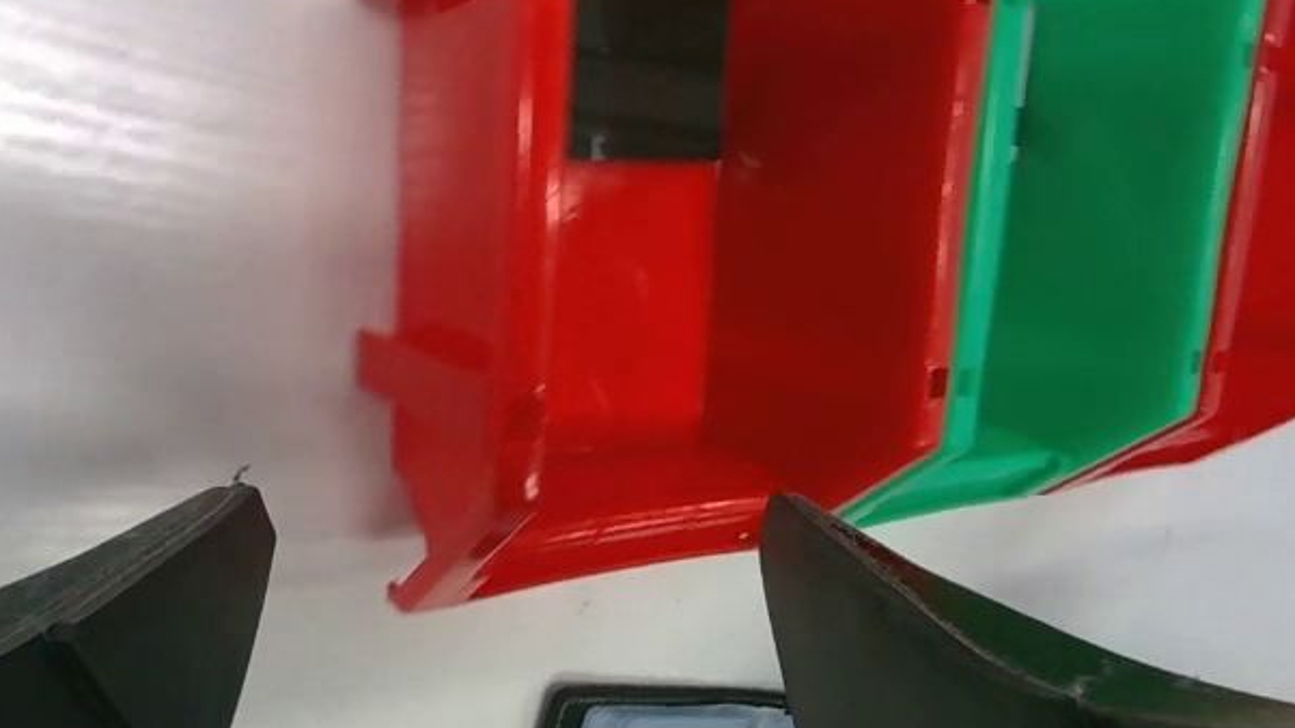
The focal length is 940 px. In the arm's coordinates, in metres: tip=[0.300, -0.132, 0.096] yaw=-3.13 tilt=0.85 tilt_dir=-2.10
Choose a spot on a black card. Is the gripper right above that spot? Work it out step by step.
Black card: at (649, 35)
Going straight down, the gripper lands at: (335, 409)
Error right in the image ≈ 0.085 m
Error up in the image ≈ 0.093 m
Image right, in the arm's axes = (cos(yaw), sin(yaw)) = (cos(-3.13), sin(-3.13)) = (-1.000, -0.012)
Image up, in the arm's axes = (-sin(yaw), cos(yaw)) = (0.012, -1.000)
Move = error right × image right + error up × image up = 0.085 × (-1.000, -0.012) + 0.093 × (0.012, -1.000) = (-0.084, -0.094) m
New position = tip + move = (0.300, -0.132) + (-0.084, -0.094) = (0.216, -0.226) m
Length of the move = √((-0.084)² + (-0.094)²) = 0.126 m
Lined up (within 0.02 m)? 0.126 ≥ 0.02, so no
